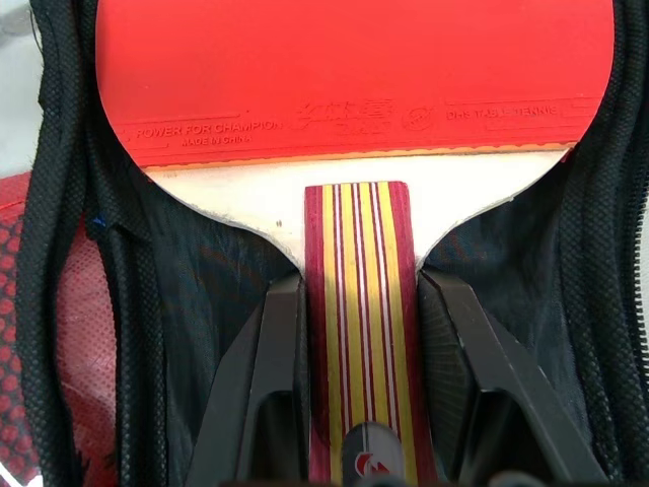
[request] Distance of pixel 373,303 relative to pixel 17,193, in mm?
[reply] About 96 millimetres.
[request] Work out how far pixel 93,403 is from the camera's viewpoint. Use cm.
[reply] About 9.1 centimetres.
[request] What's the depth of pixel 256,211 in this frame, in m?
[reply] About 0.097 metres.
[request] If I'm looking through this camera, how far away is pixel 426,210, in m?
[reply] About 0.095 metres.
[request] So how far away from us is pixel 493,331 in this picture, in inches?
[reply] About 2.6 inches.
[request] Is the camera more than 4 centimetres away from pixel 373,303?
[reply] Yes.
